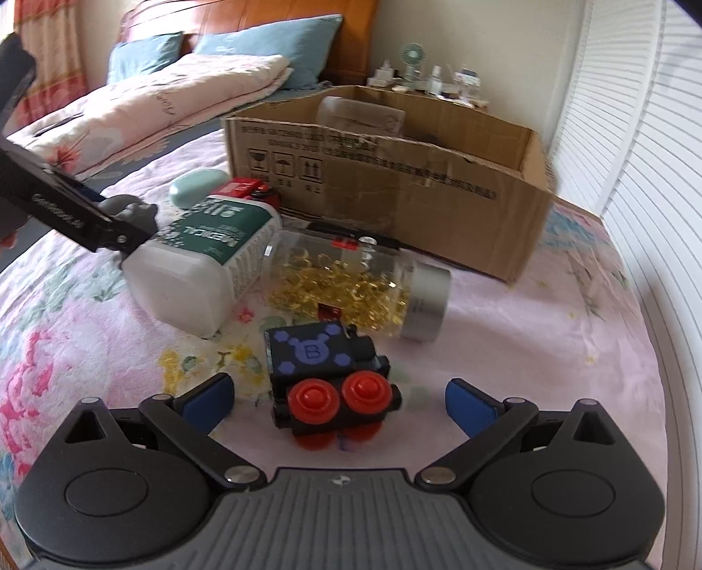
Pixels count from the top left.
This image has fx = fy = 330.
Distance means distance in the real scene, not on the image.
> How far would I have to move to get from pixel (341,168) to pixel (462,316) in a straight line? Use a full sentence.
The distance separating pixel (341,168) and pixel (462,316) is roughly 4.9 inches.
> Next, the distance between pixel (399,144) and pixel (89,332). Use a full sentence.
Going straight from pixel (399,144) to pixel (89,332) covers 8.9 inches.
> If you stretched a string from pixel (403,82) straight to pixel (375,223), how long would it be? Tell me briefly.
Straight-line distance, pixel (403,82) to pixel (375,223): 46.1 inches.
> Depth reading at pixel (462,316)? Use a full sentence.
Relative to the camera, pixel (462,316) sits at a depth of 7.6 inches.
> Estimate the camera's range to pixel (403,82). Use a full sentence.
Pixel (403,82) appears at a camera distance of 43.9 inches.
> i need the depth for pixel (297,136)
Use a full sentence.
Along the camera's viewing axis, pixel (297,136) is 8.5 inches out.
